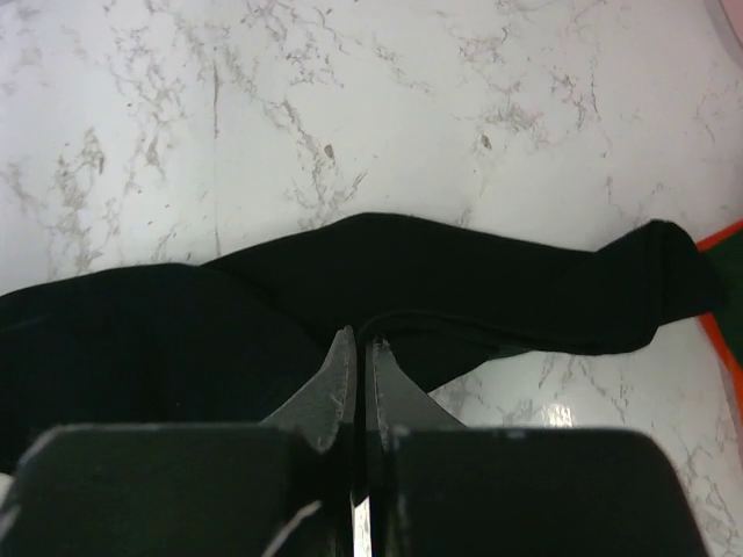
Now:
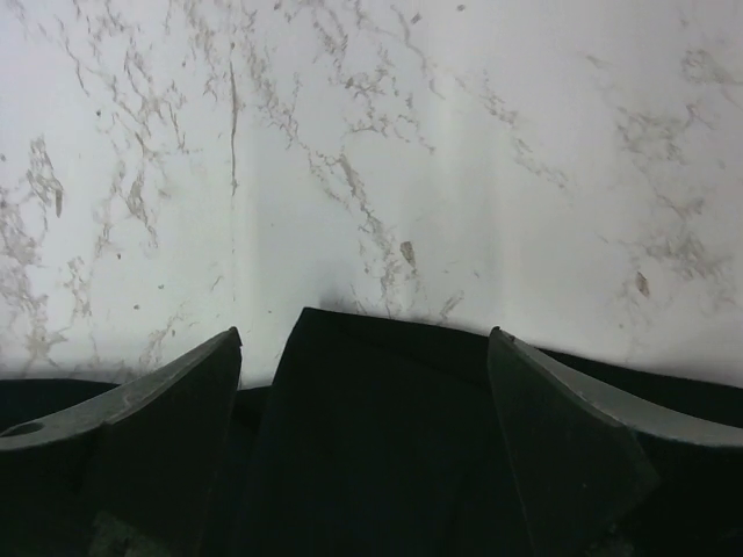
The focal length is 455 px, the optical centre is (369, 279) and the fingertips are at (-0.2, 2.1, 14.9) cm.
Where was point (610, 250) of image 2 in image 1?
[462, 124]
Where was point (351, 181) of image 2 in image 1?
[291, 114]
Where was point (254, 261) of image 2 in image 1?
[229, 177]
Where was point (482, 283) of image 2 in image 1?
[379, 161]
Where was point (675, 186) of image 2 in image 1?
[500, 77]
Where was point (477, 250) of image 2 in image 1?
[375, 141]
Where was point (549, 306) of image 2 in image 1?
[425, 168]
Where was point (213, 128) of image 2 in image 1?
[202, 100]
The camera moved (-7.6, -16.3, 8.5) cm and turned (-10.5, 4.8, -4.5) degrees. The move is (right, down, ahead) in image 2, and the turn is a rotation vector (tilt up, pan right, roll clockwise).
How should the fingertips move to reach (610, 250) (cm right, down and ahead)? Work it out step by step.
In image 1: (462, 124)
Lens distortion: small
With the camera's turn undone = (462, 124) rotated by (10.5, -4.8, 4.5) degrees = (445, 34)
Disparity in y = 34 − 250 = -216 px
Pixels from centre = 34 − 279 = -245 px
Depth = (focal length × move down − pixels from centre × move ahead) ÷ disparity = (455 × (-16.3) − (-245) × 8.5) ÷ (-216) = (-7416.5 − (-2082.5)) ÷ (-216) = -5334 ÷ (-216) = 24.7 cm
Right of the camera = (x − centre x) × depth ÷ focal length = (610 − 369) × 24.7 ÷ 455 = 13.1 cm
Down from the camera = (y − centre y) × depth ÷ focal length = (250 − 279) × 24.7 ÷ 455 = -1.6 cm
Offset = (right, down, depth) − fingertips = (13.1, -1.6, 24.7) − (-0.2, 2.1, 14.9) = (13.3, -3.7, 9.8) cm
Between the fingers? no
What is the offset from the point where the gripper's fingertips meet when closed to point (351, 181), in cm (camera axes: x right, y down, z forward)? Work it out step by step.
In image 1: (291, 114)
Lens distortion: small
With the camera's turn undone = (291, 114) rotated by (10.5, -4.8, 4.5) degrees = (260, -1)
Disparity in y = -1 − 181 = -182 px
Pixels from centre = -1 − 279 = -280 px
Depth = (focal length × move down − pixels from centre × move ahead) ÷ disparity = (455 × (-16.3) − (-280) × 8.5) ÷ (-182) = (-7416.5 − (-2380)) ÷ (-182) = -5036.5 ÷ (-182) = 27.7 cm
Right of the camera = (x − centre x) × depth ÷ focal length = (351 − 369) × 27.7 ÷ 455 = -1.1 cm
Down from the camera = (y − centre y) × depth ÷ focal length = (181 − 279) × 27.7 ÷ 455 = -6.0 cm
Offset = (right, down, depth) − fingertips = (-1.1, -6.0, 27.7) − (-0.2, 2.1, 14.9) = (-0.9, -8.1, 12.8) cm
Between the fingers? no
